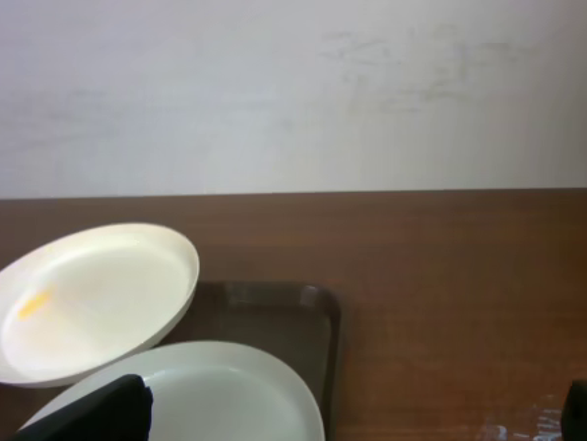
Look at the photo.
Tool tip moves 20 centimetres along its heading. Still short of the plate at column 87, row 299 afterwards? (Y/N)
Y.

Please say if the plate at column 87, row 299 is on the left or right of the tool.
Hmm, left.

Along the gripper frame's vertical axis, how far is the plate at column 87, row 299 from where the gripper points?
Go 14.6 centimetres down.

